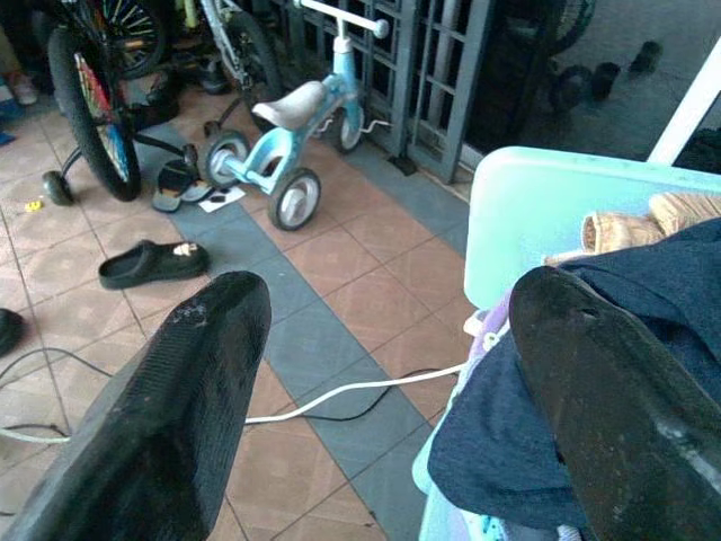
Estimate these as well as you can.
1. Is point (326, 345) or point (131, 185) the nearer one?
point (326, 345)
2. Camera distance of point (64, 424)?
88.9 centimeters
3. which is nearer, point (419, 141) or point (683, 281)
point (683, 281)
4. Guess how far point (433, 224) is from the lens.
126.5 centimeters
5. What's the camera's distance to point (205, 393)?
6.4 centimeters
6. What's the length of the vector from point (683, 281) to point (433, 224)?
106.9 centimeters
7. Taking depth into account, what's the distance between point (419, 141) and point (64, 424)?
113.5 centimeters
8. So how far is point (131, 185) from point (326, 345)?
70.9 centimeters
